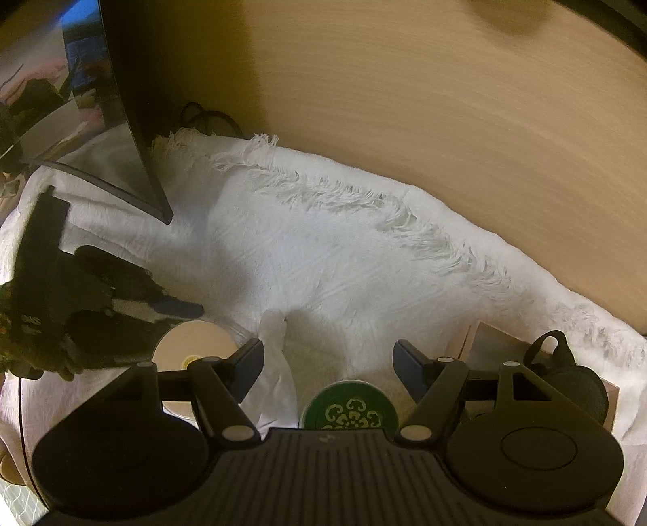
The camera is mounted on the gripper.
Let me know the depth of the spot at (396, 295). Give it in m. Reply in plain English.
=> Seen from the camera, the spot at (396, 295) lies at a depth of 0.279 meters.
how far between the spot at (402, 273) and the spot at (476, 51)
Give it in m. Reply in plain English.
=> The segment joining the spot at (402, 273) and the spot at (476, 51) has a length of 0.200 meters.
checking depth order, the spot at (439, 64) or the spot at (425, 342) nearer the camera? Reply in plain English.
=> Looking at the spot at (439, 64) and the spot at (425, 342), the camera sits closer to the spot at (439, 64).
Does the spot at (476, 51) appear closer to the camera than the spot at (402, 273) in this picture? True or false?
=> True.
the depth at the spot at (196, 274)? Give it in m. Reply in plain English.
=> The distance between the lens and the spot at (196, 274) is 0.330 meters.
